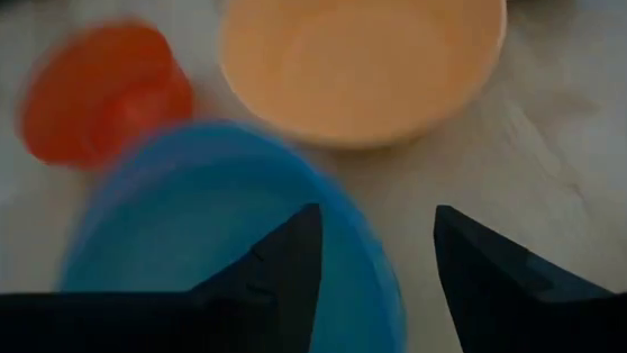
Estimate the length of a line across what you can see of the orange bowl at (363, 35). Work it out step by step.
Real size ≈ 15.9 cm
Opposite edges: (219, 52), (498, 52)
Apparent size = 498 − 219 = 279 px
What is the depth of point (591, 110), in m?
0.234
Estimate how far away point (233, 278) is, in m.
0.066
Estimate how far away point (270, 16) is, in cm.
25.6
